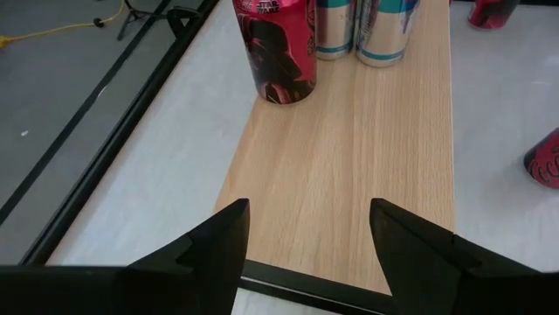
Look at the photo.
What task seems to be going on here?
Picking up or arranging drink cans.

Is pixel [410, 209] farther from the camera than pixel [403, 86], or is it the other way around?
The farther one is pixel [403, 86].

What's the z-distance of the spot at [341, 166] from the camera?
Close to 25.1 cm.

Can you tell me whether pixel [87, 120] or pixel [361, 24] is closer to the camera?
That's pixel [361, 24].

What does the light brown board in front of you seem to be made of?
It seems to be made of wood, or something with a wood-grain finish.

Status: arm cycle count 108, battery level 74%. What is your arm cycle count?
108 cycles.

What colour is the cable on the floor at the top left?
The cable is yellow.

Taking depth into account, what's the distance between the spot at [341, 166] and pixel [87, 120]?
It's about 190.7 cm.

